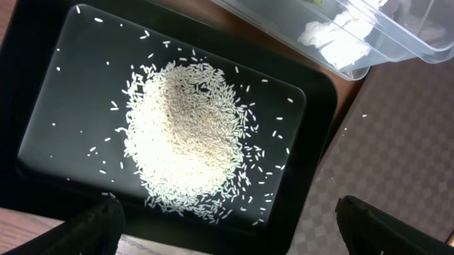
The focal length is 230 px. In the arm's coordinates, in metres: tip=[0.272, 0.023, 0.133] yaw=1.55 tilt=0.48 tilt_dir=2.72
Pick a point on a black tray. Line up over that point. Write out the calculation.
Black tray: pixel (55, 198)
Going straight down, the gripper lands at: (199, 158)
Offset right in the picture ≈ -0.128 m
Offset up in the picture ≈ -0.033 m
Picture right, in the arm's axes = (cos(yaw), sin(yaw)) = (cos(1.55), sin(1.55)) = (0.021, 1.000)
Picture up, in the arm's axes = (-sin(yaw), cos(yaw)) = (-1.000, 0.021)
Move = offset right × picture right + offset up × picture up = -0.128 × (0.021, 1.000) + (-0.033) × (-1.000, 0.021) = (0.030, -0.129) m
Target = tip + move = (0.272, 0.023) + (0.030, -0.129) = (0.302, -0.106) m
Length of the move = √(0.030² + (-0.129)²) = 0.132 m
Lined up already (within 0.02 m)? 0.132 ≥ 0.02, so no
